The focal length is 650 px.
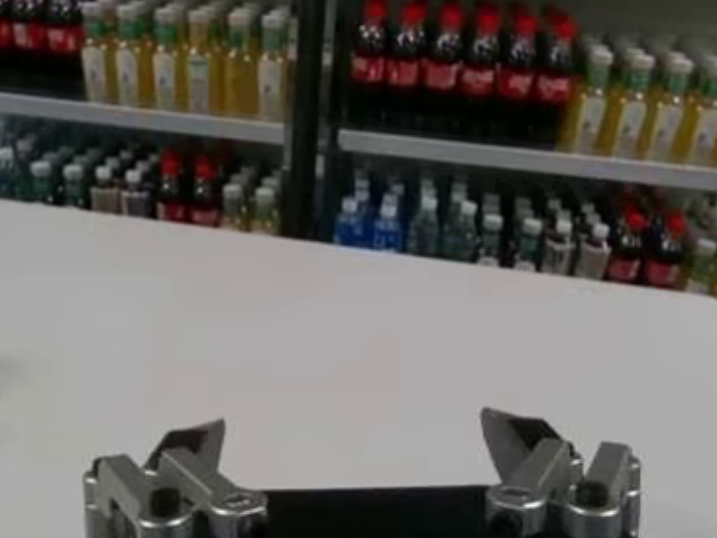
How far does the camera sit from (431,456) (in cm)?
38.5

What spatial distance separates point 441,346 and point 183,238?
277mm

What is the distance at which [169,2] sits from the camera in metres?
1.411

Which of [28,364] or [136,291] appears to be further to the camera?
[136,291]

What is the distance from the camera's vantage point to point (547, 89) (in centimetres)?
126.8

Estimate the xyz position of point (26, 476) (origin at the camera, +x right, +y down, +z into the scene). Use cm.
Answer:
(-18.0, 11.2, 34.2)

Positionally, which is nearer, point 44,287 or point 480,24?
point 44,287

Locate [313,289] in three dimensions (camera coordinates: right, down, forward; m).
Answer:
(-0.039, 0.018, 0.555)

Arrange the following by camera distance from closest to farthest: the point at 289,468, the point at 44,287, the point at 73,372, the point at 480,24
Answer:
the point at 289,468, the point at 73,372, the point at 44,287, the point at 480,24

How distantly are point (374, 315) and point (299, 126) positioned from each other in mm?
782

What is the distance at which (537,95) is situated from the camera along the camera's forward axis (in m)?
1.278

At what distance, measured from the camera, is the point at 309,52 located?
118.3 cm

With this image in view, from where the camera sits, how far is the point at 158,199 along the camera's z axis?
1416mm

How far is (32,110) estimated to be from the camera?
1.340 m

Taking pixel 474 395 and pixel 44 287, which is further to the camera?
pixel 44 287

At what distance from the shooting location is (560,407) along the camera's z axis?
43.8 centimetres

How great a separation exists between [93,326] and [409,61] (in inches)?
37.81

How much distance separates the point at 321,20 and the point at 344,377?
0.889m

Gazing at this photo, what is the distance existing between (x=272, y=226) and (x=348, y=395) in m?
1.024

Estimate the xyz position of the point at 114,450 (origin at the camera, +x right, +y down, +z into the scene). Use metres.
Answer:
(-0.139, 0.104, 0.364)

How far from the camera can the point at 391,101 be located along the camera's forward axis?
131.5cm

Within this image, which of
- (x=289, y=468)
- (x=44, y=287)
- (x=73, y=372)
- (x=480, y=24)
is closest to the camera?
(x=289, y=468)

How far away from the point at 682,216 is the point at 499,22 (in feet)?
1.839
